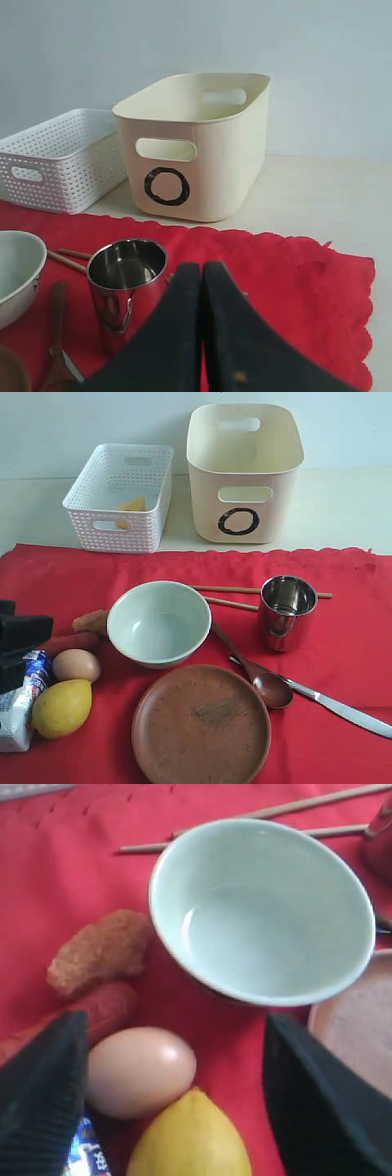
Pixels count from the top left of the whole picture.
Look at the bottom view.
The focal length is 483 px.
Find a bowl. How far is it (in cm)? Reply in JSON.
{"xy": [262, 909], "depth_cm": 32.3}
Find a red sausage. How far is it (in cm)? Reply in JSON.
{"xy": [111, 1005], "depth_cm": 25.4}
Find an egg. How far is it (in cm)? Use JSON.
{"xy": [140, 1069], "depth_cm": 22.7}
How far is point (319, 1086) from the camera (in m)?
0.083
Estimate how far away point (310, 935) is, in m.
0.305
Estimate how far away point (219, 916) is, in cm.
31.8
